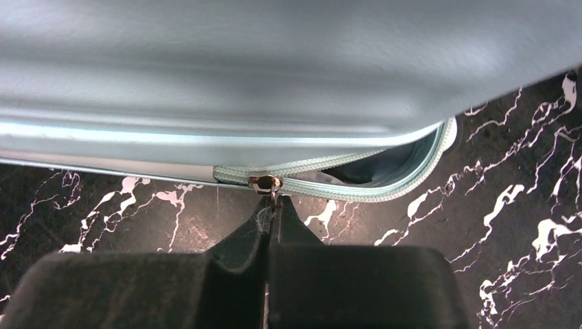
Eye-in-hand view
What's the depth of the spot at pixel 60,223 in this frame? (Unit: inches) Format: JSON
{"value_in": 9.2}
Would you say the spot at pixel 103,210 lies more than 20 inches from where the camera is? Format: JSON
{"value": false}
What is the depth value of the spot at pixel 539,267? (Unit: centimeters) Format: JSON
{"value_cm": 27.1}
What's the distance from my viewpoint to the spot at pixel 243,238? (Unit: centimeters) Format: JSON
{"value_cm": 9.0}
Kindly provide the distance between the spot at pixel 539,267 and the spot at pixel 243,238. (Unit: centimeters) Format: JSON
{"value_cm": 31.2}
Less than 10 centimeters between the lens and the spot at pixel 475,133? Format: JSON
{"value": false}
